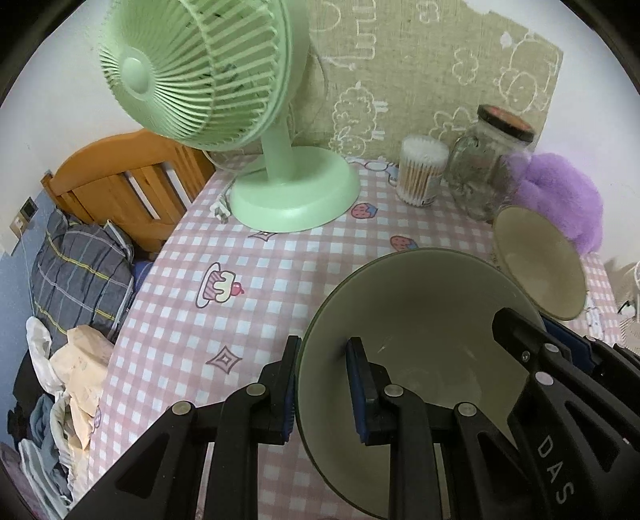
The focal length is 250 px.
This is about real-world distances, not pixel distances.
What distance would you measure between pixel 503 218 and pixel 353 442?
22.1cm

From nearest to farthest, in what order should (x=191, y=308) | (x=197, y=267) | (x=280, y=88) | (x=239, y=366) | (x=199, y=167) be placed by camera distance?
1. (x=280, y=88)
2. (x=239, y=366)
3. (x=191, y=308)
4. (x=197, y=267)
5. (x=199, y=167)

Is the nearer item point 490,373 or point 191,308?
point 490,373

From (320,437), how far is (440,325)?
0.297ft

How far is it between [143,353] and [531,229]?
424mm

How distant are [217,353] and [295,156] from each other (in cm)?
27.3

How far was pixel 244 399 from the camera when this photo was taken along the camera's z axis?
0.229ft

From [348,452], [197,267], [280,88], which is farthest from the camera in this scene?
[197,267]

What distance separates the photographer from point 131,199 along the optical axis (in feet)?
1.641

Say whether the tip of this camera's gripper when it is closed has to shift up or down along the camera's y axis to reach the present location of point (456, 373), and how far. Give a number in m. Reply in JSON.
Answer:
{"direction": "down", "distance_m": 0.023}

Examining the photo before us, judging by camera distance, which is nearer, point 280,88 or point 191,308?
point 280,88

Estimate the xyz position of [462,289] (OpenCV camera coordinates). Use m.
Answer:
(0.075, 0.006, 0.117)

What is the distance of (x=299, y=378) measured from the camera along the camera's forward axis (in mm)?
87

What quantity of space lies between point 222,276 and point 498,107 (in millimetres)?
417

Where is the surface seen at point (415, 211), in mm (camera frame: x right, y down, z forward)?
(113, -83, 277)

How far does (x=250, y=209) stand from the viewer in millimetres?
271

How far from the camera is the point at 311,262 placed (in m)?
0.244

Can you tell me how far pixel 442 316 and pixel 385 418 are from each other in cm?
8.0

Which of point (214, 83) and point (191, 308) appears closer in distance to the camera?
point (214, 83)

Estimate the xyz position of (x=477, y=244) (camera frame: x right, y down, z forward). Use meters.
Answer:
(0.182, -0.041, 0.246)

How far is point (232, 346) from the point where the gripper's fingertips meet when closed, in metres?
0.109

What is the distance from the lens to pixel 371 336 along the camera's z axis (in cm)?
12.5

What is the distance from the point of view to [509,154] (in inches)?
7.09

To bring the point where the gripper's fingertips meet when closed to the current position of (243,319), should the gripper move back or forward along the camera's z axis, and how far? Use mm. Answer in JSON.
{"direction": "forward", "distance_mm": 85}

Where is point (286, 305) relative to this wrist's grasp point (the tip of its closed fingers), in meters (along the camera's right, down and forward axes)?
(-0.032, -0.011, 0.090)

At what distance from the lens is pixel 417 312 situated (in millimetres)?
129

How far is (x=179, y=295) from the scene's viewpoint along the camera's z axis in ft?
0.763
